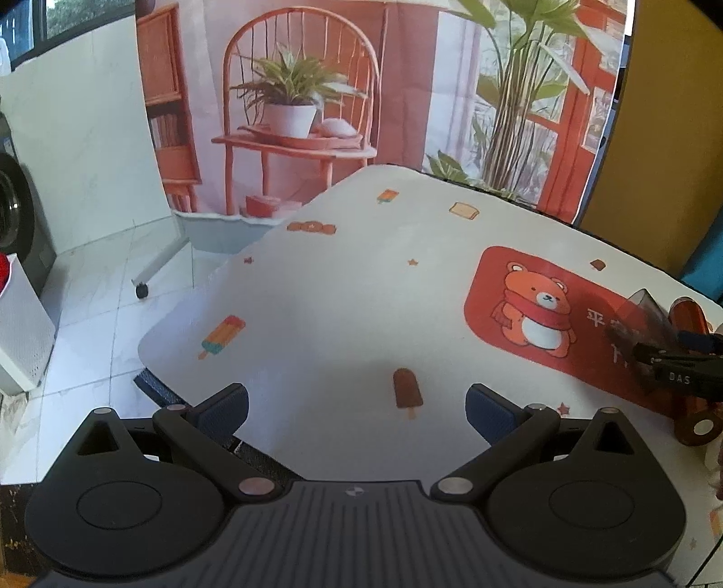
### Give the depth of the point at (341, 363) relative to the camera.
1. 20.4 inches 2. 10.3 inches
2

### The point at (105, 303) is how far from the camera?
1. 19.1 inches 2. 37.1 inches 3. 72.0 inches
2

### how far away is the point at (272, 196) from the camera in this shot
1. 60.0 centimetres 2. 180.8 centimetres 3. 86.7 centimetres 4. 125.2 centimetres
3

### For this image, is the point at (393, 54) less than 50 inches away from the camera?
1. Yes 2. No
1

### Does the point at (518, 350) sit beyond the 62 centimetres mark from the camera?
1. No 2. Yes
1

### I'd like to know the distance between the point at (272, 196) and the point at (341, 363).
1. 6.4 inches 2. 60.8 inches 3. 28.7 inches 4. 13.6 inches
3

